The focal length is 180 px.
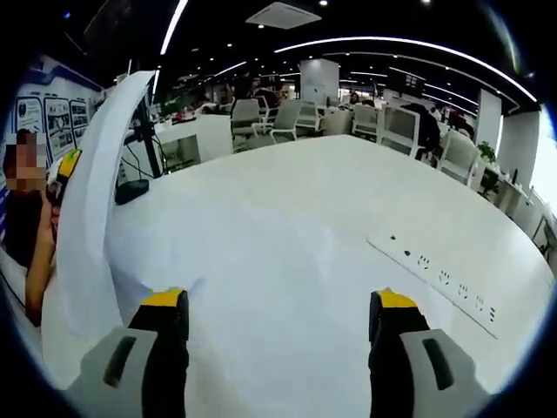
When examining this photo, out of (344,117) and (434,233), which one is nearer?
(434,233)

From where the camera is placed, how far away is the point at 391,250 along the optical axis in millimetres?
213

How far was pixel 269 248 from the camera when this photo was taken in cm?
22.5

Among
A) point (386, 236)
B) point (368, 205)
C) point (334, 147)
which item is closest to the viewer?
point (386, 236)

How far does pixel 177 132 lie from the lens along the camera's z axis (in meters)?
1.499

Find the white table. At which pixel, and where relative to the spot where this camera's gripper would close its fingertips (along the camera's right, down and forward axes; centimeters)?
(331, 192), offset (8.9, -9.3, 21.2)

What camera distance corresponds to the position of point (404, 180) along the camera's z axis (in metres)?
0.399

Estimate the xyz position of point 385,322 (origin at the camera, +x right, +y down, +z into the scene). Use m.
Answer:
(0.055, 0.057, 0.070)

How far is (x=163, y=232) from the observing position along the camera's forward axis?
0.245m

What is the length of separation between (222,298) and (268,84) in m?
5.217

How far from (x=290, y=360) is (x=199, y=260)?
0.154 metres

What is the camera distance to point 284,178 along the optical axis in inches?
15.27

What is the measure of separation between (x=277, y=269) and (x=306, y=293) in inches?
1.76

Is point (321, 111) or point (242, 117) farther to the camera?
point (321, 111)

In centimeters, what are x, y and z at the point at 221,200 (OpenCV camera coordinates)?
(-10.3, -2.0, 31.9)

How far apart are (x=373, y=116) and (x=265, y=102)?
2.264 meters

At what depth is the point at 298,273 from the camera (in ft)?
0.634

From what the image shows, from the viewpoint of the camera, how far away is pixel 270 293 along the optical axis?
17.3 centimetres
